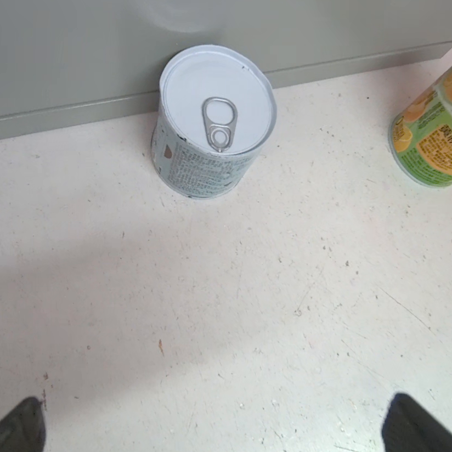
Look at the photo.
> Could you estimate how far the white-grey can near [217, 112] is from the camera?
8.8 inches
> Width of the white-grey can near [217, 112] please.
2.7 inches
